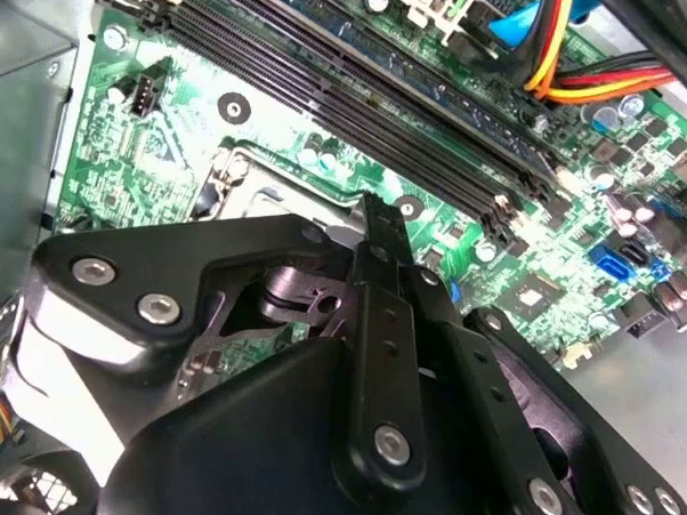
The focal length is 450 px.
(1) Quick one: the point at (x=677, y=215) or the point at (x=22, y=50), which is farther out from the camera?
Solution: The point at (x=677, y=215)
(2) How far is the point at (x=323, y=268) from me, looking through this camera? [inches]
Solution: About 4.5 inches
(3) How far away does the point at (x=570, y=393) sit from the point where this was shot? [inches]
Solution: About 4.1 inches
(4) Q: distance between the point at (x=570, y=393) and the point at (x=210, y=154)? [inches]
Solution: About 5.6 inches
